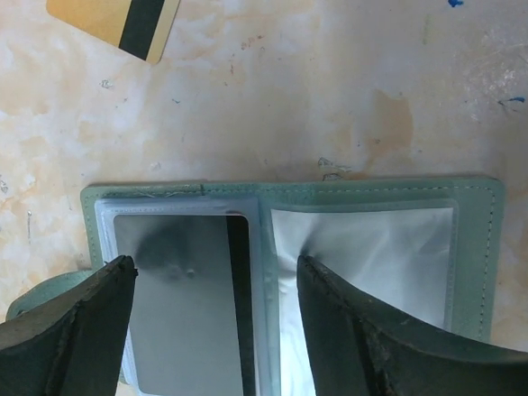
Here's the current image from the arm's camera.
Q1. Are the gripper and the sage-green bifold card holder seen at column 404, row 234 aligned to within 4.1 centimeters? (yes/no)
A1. no

